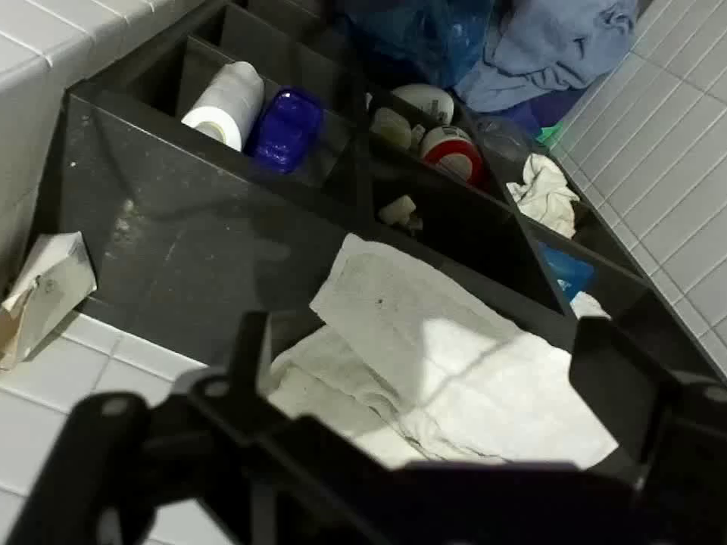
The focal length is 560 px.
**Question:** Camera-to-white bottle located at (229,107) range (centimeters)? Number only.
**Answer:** 55.1

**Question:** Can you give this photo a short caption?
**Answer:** Gripper above a cluttered divided tray

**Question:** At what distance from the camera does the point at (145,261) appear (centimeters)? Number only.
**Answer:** 48.1

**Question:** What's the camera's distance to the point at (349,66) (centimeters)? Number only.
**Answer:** 102.3

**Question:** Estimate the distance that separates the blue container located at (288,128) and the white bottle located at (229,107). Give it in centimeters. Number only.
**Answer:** 16.2

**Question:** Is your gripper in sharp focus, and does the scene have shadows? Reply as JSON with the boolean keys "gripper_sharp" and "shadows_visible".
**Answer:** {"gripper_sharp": false, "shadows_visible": true}

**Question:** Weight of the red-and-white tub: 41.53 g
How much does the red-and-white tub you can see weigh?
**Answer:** 41.53 g

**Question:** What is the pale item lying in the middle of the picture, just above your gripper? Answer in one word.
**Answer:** Cloth

